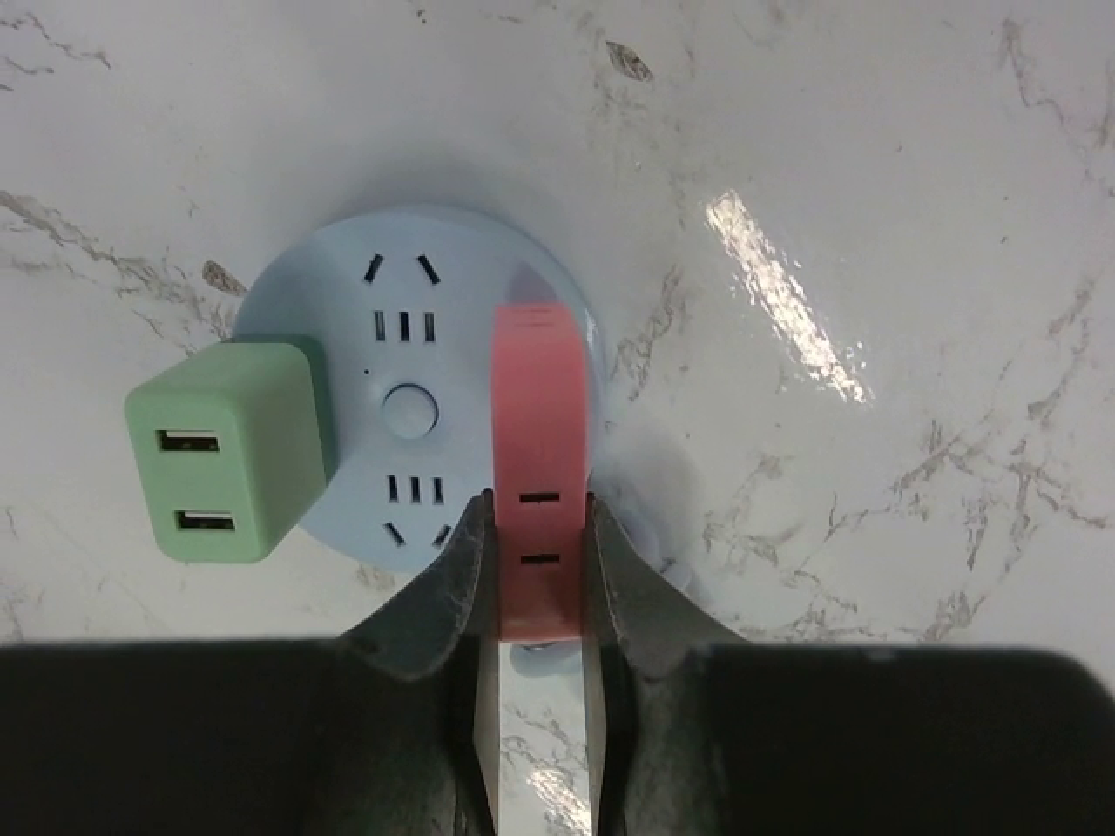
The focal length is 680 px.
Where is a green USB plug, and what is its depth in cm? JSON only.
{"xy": [222, 427], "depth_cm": 13.0}
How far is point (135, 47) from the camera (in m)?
0.177
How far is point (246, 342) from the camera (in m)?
0.170
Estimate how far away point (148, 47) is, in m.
0.176
